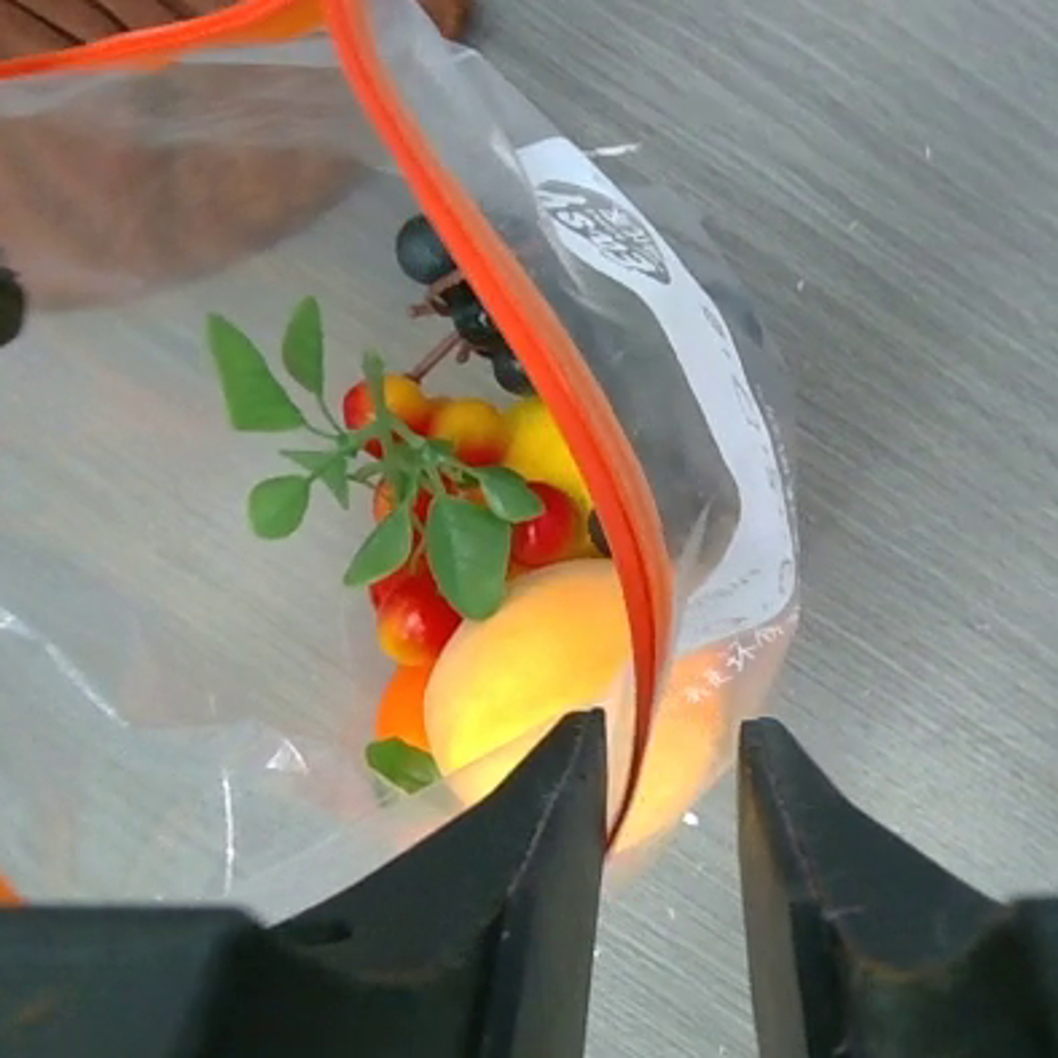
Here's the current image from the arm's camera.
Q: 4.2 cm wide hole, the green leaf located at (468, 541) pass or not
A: yes
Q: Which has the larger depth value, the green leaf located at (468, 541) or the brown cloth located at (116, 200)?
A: The brown cloth is farther.
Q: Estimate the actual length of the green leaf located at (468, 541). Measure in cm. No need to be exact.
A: My estimate is 3 cm.
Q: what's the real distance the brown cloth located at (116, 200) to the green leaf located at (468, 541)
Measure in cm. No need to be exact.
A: Roughly 22 cm.
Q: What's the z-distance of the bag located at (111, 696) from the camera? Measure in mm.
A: The camera is 397 mm from the bag located at (111, 696).
